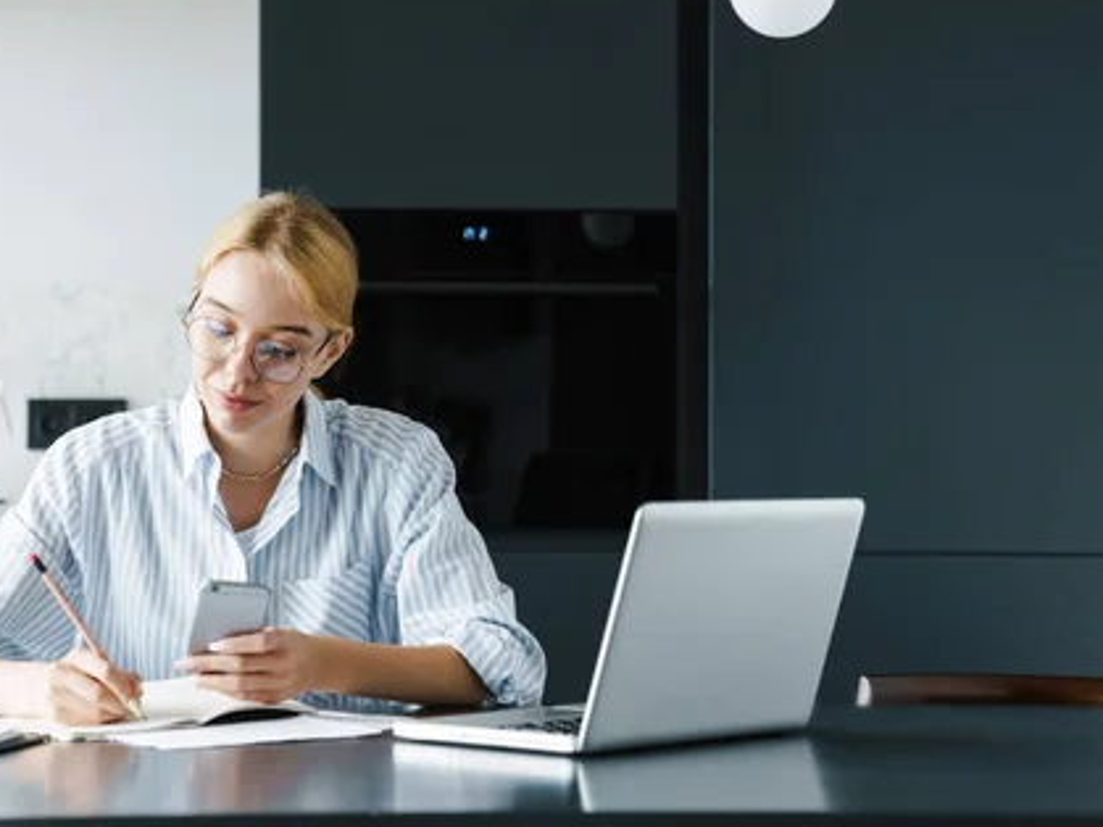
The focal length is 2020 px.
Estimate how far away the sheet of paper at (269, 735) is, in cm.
174.7
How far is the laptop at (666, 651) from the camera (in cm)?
168.5
